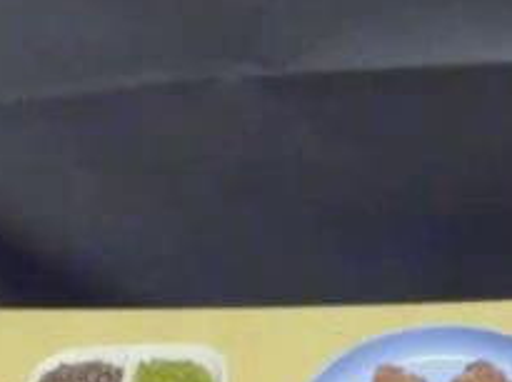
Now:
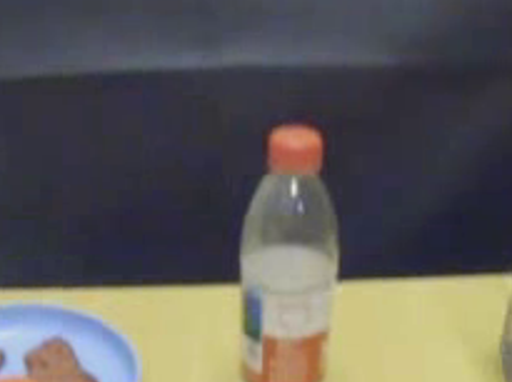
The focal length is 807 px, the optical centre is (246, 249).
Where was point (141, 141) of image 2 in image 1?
out of view
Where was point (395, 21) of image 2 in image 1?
out of view
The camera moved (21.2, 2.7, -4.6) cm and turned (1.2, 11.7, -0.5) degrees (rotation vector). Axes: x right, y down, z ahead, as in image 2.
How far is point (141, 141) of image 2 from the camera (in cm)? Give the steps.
In image 1: out of view, so can't triangulate
Depth ≈ 81.5 cm
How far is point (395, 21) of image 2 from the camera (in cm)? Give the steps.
In image 1: out of view, so can't triangulate
Depth ≈ 77.0 cm
